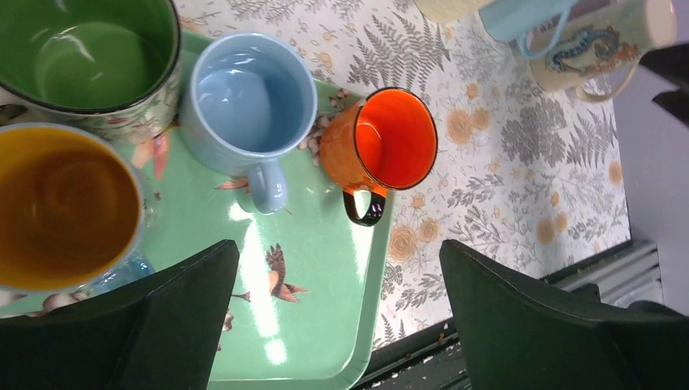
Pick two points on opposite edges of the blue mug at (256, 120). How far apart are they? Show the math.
Actual size ~ 8.5 cm
Edges: (185, 96), (303, 137)
Size in the image = sqrt((303 - 185)**2 + (137 - 96)**2) = 125 px
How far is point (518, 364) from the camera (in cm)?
8.4
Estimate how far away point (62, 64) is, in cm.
26.5
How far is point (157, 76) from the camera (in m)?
0.290
